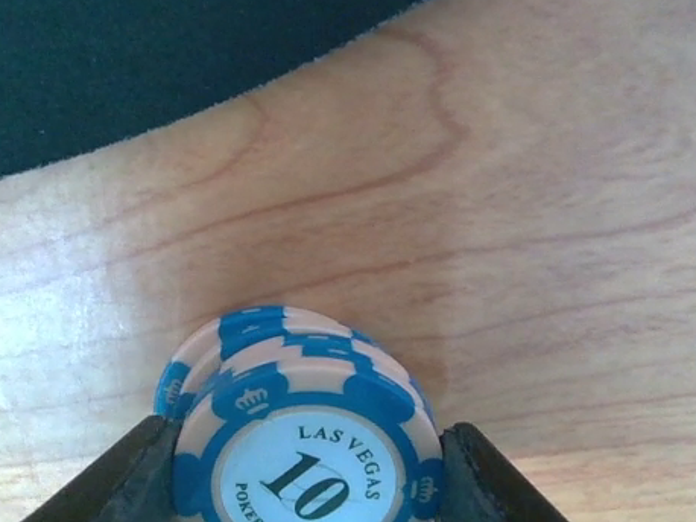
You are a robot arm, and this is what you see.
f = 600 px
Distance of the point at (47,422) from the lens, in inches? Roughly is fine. 4 in
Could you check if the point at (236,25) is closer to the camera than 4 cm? no
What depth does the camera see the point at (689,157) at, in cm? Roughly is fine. 9 cm
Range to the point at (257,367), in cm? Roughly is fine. 8 cm
